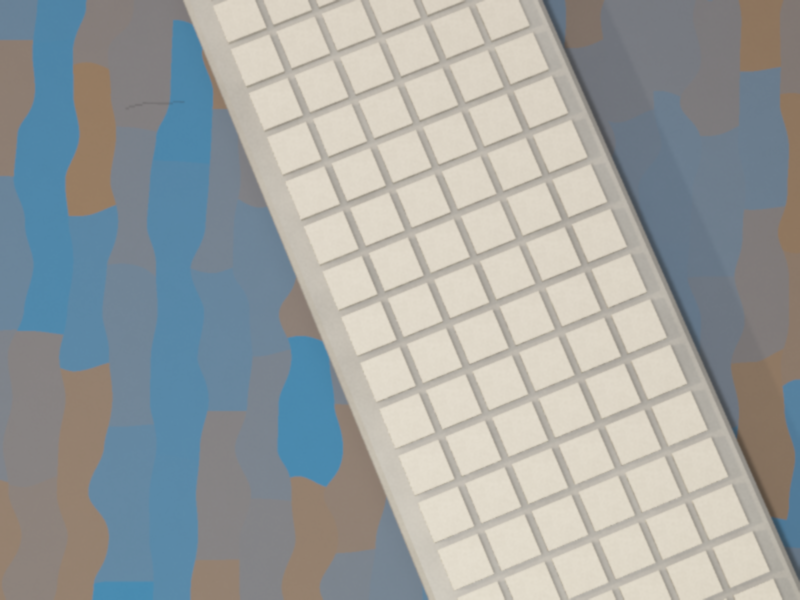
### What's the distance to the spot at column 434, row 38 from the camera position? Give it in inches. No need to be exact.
33 inches.

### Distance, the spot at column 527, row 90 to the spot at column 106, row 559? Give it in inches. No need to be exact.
9 inches.

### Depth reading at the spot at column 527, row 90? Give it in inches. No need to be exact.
33 inches.

